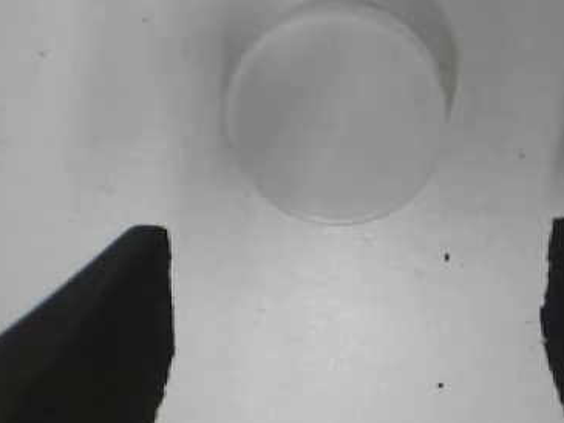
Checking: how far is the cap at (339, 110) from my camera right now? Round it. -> Roughly 14 centimeters from the viewpoint.
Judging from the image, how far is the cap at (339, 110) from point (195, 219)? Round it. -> Somewhere around 4 centimeters.
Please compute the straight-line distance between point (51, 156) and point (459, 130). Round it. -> That's roughly 8 centimeters.
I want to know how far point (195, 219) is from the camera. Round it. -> Approximately 15 centimeters.
